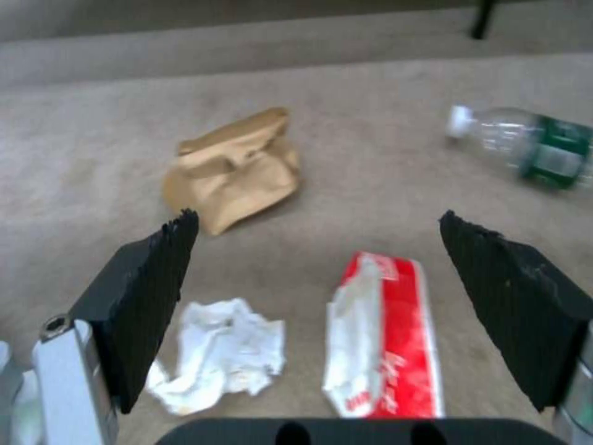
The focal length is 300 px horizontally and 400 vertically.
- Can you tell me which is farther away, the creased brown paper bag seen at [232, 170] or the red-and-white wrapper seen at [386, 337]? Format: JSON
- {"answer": "creased brown paper bag"}
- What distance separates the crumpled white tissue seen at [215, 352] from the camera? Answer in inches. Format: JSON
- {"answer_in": 11.3}
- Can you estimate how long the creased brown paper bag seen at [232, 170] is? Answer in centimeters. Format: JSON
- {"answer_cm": 16.7}
